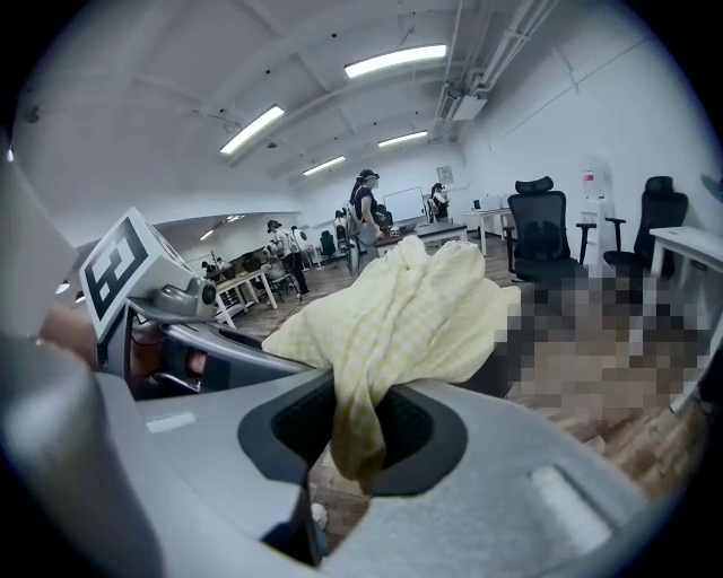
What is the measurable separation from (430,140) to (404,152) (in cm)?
85.0

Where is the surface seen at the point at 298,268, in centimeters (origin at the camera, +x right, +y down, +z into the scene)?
(-115.2, -33.3, 313.9)

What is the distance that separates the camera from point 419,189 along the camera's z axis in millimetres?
4414

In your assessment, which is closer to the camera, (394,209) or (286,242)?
(286,242)

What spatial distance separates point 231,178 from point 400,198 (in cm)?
446.2

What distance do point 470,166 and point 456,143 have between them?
0.923 meters

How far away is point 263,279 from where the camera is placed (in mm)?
2616

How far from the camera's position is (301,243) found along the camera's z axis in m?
3.076

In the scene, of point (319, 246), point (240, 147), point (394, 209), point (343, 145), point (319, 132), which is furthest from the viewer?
point (319, 246)

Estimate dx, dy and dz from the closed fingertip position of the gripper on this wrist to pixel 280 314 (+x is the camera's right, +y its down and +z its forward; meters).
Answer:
(-1.204, 0.392, 2.371)

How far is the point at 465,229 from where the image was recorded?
1.193m

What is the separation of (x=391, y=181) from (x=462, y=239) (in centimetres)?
425.1

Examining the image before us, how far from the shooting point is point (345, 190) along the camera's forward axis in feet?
15.985

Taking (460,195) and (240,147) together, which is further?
(460,195)

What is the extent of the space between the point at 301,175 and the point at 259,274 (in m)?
4.040

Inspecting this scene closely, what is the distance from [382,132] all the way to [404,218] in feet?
8.001

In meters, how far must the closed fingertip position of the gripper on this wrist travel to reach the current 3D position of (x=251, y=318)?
3.169

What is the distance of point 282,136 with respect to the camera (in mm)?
2745

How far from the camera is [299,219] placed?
18.123 ft

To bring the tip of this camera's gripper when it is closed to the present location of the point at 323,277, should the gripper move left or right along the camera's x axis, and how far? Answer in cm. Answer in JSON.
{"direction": "left", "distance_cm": 84.5}

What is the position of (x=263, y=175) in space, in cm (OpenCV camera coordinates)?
(-267.9, -309.2, 394.0)

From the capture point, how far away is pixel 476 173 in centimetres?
340.5

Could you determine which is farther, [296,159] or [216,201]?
[296,159]

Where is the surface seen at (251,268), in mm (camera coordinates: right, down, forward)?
(-2171, -352, 3098)

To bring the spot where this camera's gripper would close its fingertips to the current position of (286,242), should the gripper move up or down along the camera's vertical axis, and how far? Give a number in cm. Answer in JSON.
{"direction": "up", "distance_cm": 84.3}

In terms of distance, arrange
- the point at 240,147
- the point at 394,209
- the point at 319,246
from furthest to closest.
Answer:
the point at 319,246 → the point at 394,209 → the point at 240,147

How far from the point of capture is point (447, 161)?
3960 millimetres
